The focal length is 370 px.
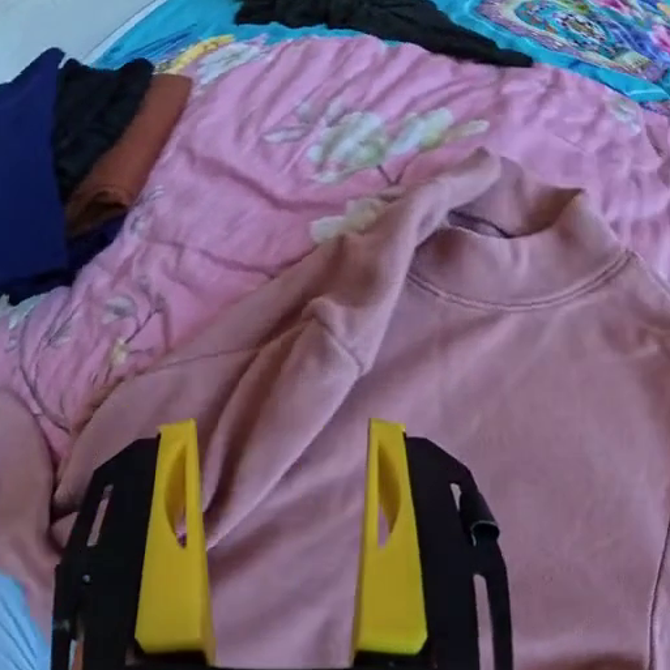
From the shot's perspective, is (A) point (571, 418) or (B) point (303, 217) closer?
(A) point (571, 418)

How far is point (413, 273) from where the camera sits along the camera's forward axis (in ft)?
0.94

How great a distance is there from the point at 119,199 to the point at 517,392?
45.6 cm

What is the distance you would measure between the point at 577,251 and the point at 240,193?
31.2cm

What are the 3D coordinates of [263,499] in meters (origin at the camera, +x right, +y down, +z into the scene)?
(-0.051, 0.118, 0.243)

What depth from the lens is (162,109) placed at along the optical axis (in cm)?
46.0

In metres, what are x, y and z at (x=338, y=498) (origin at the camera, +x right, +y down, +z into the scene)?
(0.005, 0.110, 0.234)

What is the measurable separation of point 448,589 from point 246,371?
229mm

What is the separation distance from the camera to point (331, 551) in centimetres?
21.8

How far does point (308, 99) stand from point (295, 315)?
0.992 feet

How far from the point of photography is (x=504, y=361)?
255 mm

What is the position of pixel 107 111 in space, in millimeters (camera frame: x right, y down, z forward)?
(-285, -321, 399)

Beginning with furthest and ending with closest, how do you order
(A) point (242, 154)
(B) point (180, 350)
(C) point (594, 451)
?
(A) point (242, 154), (B) point (180, 350), (C) point (594, 451)

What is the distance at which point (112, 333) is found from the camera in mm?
349

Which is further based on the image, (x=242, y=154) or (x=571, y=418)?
(x=242, y=154)

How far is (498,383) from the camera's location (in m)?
0.25

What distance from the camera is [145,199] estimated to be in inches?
16.44

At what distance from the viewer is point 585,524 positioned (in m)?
0.20

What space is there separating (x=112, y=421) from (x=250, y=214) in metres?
0.24

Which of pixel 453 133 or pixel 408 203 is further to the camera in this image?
pixel 453 133

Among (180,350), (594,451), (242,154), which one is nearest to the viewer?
(594,451)

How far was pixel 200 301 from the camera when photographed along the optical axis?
1.092 ft

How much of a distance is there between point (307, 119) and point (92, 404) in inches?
15.38
